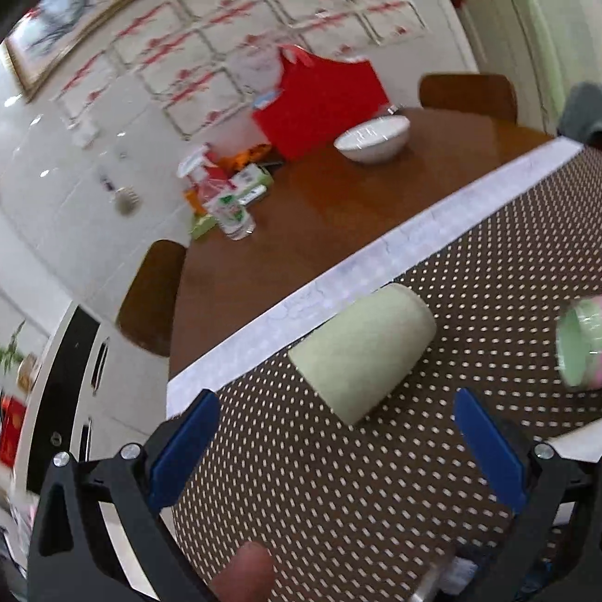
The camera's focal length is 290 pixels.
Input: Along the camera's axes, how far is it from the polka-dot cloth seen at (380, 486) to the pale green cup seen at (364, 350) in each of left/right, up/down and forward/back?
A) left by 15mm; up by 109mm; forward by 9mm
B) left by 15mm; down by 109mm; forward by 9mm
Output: A
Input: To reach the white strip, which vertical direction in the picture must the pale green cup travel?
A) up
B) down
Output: A
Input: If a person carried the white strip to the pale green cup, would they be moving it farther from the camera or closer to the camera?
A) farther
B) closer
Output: B
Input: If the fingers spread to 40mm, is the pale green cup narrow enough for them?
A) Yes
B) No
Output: B
